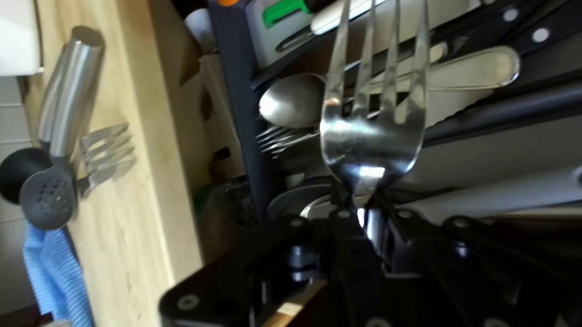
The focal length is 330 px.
**Estimate the camera's range to the shiny metal fork at (373, 141).**
Around 0.138 metres.

**How far away from the viewer does the pale wooden tabletop at (115, 235) sit?**
It's roughly 0.319 metres from the lens.

**closer one? the round silver spoon at (291, 100) / the dark grey plastic tray at (234, 91)**
The round silver spoon is nearer.

**Give the 3D distance separating the surface at (92, 204) and the shiny metal fork at (373, 141).**
0.357 metres or so.

